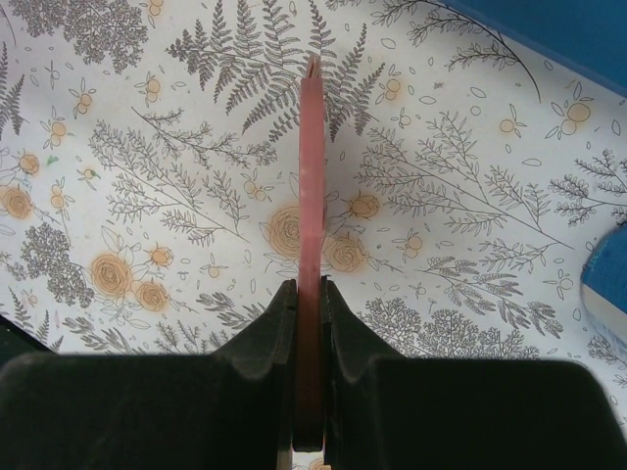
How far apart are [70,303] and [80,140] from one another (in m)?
0.15

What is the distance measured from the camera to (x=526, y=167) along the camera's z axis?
9.94 inches

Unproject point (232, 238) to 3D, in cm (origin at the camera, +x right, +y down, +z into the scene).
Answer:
(-6.4, -0.1, 30.4)

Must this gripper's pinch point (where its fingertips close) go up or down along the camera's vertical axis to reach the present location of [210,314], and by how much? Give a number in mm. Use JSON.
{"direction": "down", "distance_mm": 44}

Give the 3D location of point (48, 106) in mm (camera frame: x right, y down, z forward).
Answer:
(-216, -108, 310)

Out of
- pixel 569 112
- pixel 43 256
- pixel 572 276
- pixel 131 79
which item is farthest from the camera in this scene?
pixel 43 256

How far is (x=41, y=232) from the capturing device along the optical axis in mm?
338

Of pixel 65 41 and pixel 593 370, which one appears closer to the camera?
pixel 593 370

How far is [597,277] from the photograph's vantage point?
0.24 meters

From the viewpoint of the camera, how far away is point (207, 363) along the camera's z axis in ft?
0.11

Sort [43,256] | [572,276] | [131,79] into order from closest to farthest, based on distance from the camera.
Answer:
[572,276] → [131,79] → [43,256]

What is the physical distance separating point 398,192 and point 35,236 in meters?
0.32

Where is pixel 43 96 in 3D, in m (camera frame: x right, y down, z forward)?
(-0.219, -0.116, 0.309)

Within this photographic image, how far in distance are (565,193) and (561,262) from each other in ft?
0.16

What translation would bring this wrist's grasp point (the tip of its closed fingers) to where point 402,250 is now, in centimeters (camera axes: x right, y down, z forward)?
(6.6, -1.1, 13.1)

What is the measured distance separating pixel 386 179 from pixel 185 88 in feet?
0.54

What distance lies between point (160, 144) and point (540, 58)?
10.66 inches

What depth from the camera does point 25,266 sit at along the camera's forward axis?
0.35 metres

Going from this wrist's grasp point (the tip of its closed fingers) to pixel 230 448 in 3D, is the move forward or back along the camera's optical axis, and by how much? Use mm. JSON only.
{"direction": "back", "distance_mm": 113}

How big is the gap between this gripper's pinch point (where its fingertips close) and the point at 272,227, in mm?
152

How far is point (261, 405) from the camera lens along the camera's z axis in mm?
49

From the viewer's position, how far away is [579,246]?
0.842 feet

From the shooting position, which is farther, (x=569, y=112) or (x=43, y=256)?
(x=43, y=256)

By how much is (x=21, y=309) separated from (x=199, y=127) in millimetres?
256

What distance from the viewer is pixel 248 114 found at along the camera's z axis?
0.28m

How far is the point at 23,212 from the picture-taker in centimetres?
33.7

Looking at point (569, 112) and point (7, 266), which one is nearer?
point (569, 112)
